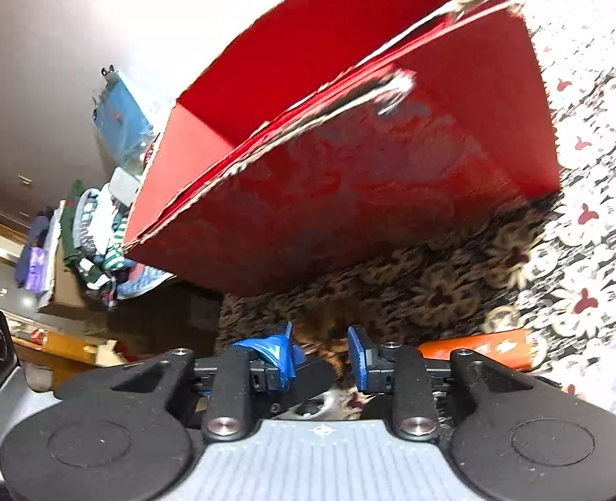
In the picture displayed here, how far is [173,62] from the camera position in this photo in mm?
633

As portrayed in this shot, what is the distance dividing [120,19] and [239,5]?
281mm

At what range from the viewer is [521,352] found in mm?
130

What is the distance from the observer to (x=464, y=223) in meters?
0.180

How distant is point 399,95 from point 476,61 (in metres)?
0.032

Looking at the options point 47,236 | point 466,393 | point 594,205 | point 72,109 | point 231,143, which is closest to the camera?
point 466,393

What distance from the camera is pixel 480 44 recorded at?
8.1cm

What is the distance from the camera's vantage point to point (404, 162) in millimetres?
136

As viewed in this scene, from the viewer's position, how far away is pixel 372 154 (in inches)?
5.20

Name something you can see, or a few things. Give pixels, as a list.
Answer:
- orange flat packet [480, 350]

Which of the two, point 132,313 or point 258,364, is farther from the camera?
point 132,313

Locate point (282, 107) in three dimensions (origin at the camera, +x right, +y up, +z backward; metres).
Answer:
(-0.027, 0.148, -0.319)

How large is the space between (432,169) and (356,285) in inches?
4.23

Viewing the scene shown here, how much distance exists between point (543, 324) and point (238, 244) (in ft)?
0.604

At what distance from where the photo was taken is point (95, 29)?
1.695ft

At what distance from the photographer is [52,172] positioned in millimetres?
1054

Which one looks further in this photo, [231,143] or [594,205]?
[231,143]

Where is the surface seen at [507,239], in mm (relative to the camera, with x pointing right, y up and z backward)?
(113, 6, -163)
